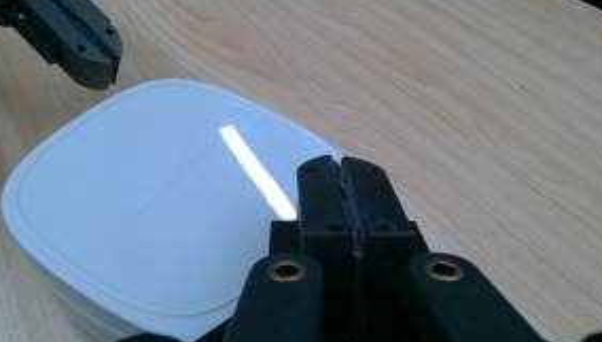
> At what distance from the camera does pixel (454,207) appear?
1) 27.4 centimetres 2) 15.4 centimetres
1
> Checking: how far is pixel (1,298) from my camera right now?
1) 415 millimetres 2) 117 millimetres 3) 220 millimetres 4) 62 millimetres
3
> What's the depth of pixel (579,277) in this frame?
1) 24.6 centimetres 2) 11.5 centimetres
1
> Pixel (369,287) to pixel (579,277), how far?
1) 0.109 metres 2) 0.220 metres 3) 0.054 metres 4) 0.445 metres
2
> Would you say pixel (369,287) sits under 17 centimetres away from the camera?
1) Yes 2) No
1
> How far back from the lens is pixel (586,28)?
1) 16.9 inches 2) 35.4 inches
1
